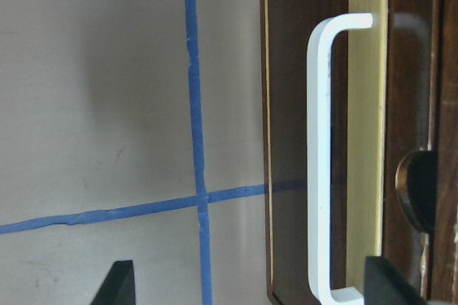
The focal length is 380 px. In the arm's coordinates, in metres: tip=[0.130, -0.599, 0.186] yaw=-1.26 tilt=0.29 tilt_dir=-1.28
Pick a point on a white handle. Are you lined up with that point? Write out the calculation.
White handle: at (346, 300)
Where the gripper would land: (173, 172)
Error right in the image ≈ 0.072 m
Error up in the image ≈ -0.047 m
Image right, in the arm's axes = (cos(yaw), sin(yaw)) = (cos(-1.26), sin(-1.26)) = (0.306, -0.952)
Image up, in the arm's axes = (-sin(yaw), cos(yaw)) = (0.952, 0.306)
Move = error right × image right + error up × image up = 0.072 × (0.306, -0.952) + (-0.047) × (0.952, 0.306) = (-0.023, -0.083) m
New position = tip + move = (0.130, -0.599) + (-0.023, -0.083) = (0.107, -0.682) m
Distance to move = √((-0.023)² + (-0.083)²) = 0.086 m
Lined up (within 0.02 m)? 0.086 ≥ 0.02, so no
